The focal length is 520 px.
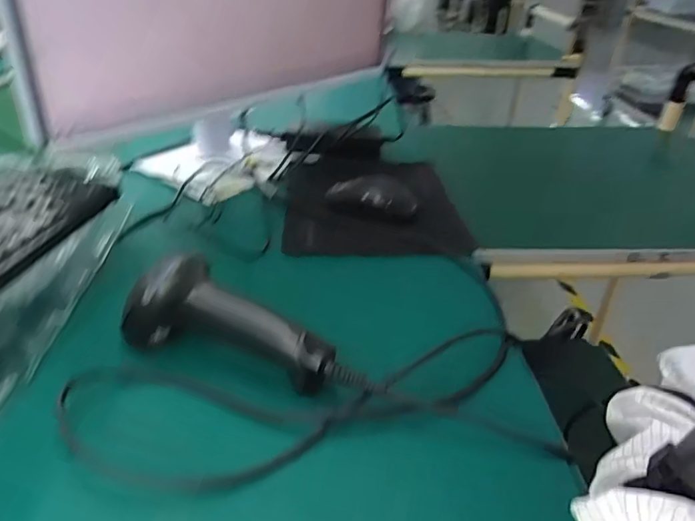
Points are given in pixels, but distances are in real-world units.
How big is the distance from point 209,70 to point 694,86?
38.59 inches

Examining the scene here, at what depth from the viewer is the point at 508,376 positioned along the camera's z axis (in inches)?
16.10

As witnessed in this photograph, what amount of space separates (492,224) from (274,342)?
1121mm

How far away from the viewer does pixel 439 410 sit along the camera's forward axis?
0.35 metres

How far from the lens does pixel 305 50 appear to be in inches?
45.34

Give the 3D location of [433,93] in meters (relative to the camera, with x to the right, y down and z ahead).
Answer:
(0.463, -0.895, 2.804)

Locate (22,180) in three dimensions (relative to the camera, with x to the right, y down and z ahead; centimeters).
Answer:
(-28.4, -7.0, 45.7)

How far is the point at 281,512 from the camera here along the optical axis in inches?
12.60

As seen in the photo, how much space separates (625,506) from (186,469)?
0.24 m

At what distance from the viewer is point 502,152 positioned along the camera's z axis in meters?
1.16

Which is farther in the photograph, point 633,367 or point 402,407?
point 633,367

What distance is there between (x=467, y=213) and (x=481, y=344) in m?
0.97

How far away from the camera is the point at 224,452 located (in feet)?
1.09

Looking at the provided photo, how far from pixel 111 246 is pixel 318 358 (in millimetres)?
301

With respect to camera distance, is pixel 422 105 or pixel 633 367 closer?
pixel 633 367

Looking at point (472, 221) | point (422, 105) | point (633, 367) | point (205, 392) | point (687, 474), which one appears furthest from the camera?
point (422, 105)

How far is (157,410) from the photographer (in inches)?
13.54

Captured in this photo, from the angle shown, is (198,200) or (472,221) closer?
(198,200)

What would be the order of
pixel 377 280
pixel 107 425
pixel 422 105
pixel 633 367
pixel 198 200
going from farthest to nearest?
pixel 422 105 → pixel 633 367 → pixel 198 200 → pixel 377 280 → pixel 107 425

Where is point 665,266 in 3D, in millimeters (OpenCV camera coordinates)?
(400, 8, 658)

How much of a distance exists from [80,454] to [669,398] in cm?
37.6

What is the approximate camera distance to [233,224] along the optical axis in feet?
1.88

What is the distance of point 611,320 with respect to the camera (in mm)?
1503
